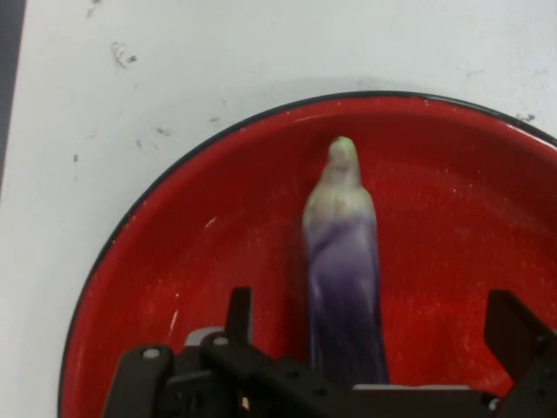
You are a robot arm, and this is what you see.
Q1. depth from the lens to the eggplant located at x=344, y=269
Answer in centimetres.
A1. 19.5 centimetres

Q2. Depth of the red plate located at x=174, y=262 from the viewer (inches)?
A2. 9.1 inches

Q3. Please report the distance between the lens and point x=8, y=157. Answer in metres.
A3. 0.260 metres

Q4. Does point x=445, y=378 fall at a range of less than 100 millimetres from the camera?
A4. no

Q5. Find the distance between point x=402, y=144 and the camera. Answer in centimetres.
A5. 21.5 centimetres

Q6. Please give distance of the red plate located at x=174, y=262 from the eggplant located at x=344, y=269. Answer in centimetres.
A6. 7.9 centimetres

